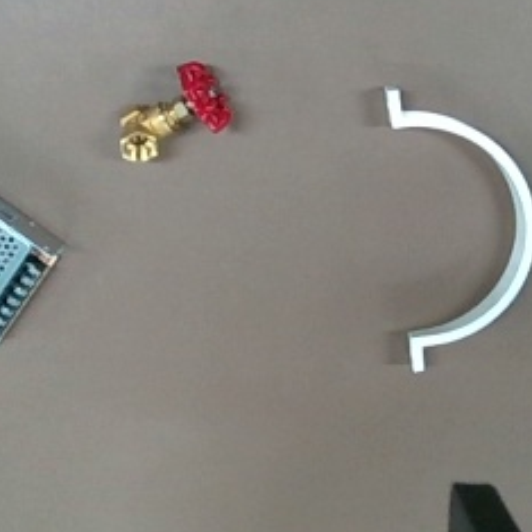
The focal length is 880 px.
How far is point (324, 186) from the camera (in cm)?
61.9
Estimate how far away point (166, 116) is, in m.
0.586
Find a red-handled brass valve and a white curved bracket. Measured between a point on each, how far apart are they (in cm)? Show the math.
Red-handled brass valve: pixel (150, 123), depth ≈ 58.7 cm
White curved bracket: pixel (460, 327), depth ≈ 61.0 cm
Gap in the image plane ≈ 25.5 cm
Depth gap = 61.0 - 58.7 = 2.3 cm
Distance = √(gap in the image plane² + depth gap²) = √(25.5² + 2.3²) = 25.6 cm
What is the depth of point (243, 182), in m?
0.621
